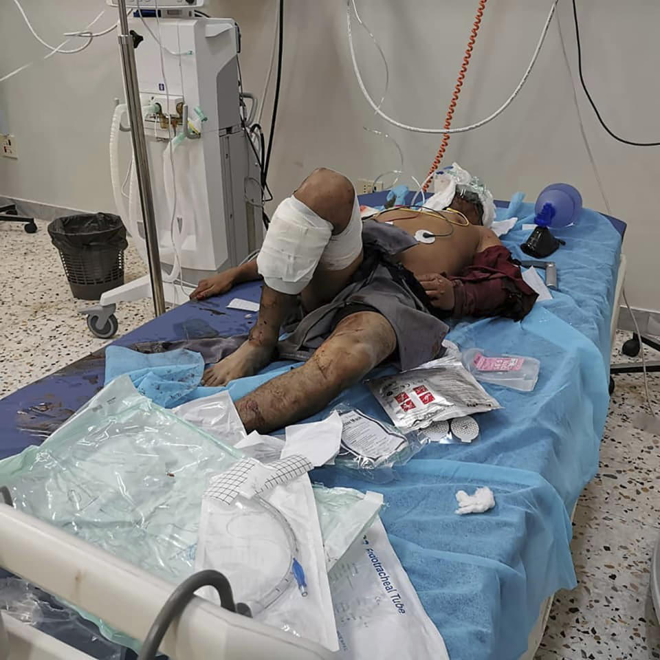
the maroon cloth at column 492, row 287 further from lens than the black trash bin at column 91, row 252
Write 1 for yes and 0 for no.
0

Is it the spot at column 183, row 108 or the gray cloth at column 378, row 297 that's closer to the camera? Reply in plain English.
It looks like the gray cloth at column 378, row 297 is nearer.

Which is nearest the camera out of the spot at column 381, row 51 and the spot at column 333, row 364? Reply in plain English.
Should be the spot at column 333, row 364.

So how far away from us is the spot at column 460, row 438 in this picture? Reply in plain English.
Depth: 233 cm.

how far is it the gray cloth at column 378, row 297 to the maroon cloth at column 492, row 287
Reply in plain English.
Looks like 41 cm.

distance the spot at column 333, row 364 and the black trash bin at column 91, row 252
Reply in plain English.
176 cm

